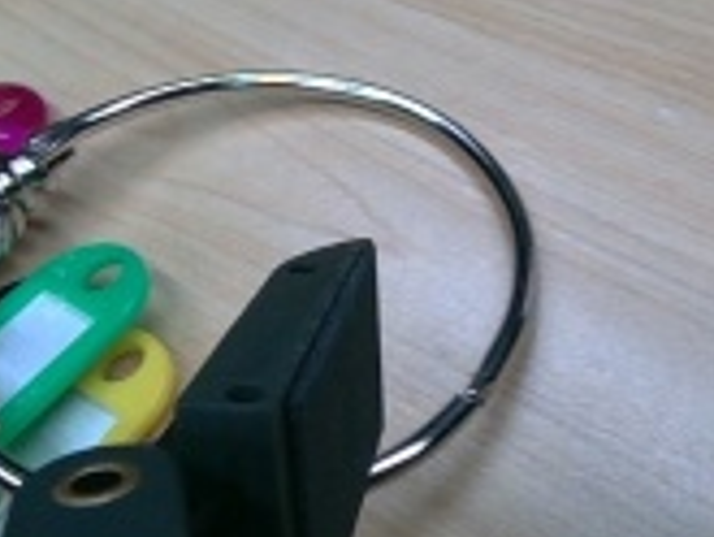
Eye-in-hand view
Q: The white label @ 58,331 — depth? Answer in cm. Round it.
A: 14 centimeters or so.
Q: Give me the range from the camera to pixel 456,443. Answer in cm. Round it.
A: Maybe 13 centimeters.
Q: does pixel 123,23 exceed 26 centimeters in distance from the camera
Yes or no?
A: no
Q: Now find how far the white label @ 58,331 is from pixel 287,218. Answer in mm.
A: Looks like 39 millimeters.
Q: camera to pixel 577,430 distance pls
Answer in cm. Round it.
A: It's 13 centimeters away.
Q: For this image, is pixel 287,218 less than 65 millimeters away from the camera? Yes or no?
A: no
